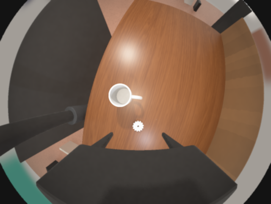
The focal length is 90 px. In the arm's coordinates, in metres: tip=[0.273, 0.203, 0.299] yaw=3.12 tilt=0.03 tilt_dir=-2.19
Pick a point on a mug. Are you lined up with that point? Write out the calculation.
Mug: at (121, 95)
Where the gripper would land: (136, 115)
Error right in the image ≈ -0.063 m
Error up in the image ≈ 0.080 m
Image right, in the arm's axes = (cos(yaw), sin(yaw)) = (cos(3.12), sin(3.12)) = (-1.000, 0.022)
Image up, in the arm's axes = (-sin(yaw), cos(yaw)) = (-0.022, -1.000)
Move = error right * image right + error up * image up = -0.063 * (-1.000, 0.022) + 0.080 * (-0.022, -1.000) = (0.061, -0.081) m
Target = tip + move = (0.273, 0.203) + (0.061, -0.081) = (0.334, 0.122) m
Length of the move = sqrt(0.061^2 + (-0.081)^2) = 0.101 m
Lined up (within 0.02 m)? 0.101 >= 0.02, so no
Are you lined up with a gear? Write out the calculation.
Gear: at (137, 124)
Where the gripper would land: (136, 115)
Error right in the image ≈ 0.004 m
Error up in the image ≈ -0.038 m
Image right, in the arm's axes = (cos(yaw), sin(yaw)) = (cos(3.12), sin(3.12)) = (-1.000, 0.022)
Image up, in the arm's axes = (-sin(yaw), cos(yaw)) = (-0.022, -1.000)
Move = error right * image right + error up * image up = 0.004 * (-1.000, 0.022) + (-0.038) * (-0.022, -1.000) = (-0.003, 0.038) m
Target = tip + move = (0.273, 0.203) + (-0.003, 0.038) = (0.270, 0.241) m
Length of the move = sqrt((-0.003)^2 + 0.038^2) = 0.038 m
Lined up (within 0.02 m)? 0.038 >= 0.02, so no
